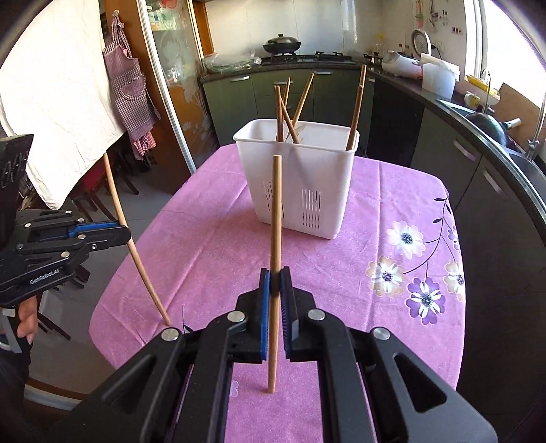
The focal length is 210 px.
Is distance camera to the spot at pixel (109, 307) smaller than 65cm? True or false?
true
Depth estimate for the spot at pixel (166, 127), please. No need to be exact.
110cm
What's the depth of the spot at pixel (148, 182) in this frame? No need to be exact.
183cm
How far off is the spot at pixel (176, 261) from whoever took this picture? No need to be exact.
32cm
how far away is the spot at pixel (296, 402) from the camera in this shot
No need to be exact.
17cm
